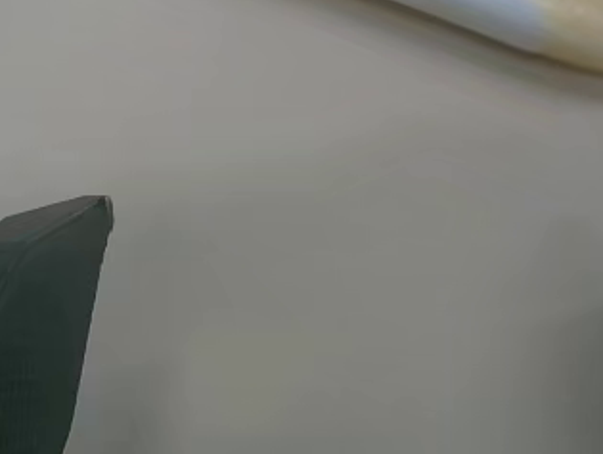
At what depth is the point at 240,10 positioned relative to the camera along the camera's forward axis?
161 millimetres

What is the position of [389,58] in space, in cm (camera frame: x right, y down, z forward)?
(1.7, -3.3, 14.6)

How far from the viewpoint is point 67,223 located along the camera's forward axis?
85 mm

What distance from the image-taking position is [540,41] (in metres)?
0.13

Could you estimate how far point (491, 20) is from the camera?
135 mm

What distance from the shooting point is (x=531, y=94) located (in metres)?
0.13

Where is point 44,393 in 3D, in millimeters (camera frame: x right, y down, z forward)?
(-26, 17, 77)

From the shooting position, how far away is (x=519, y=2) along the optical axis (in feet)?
0.43

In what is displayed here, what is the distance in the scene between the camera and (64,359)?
84 millimetres

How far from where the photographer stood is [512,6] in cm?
13.3

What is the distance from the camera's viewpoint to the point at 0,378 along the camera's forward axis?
6.8 cm

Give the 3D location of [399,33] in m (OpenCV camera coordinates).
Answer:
(0.019, -0.039, 0.149)
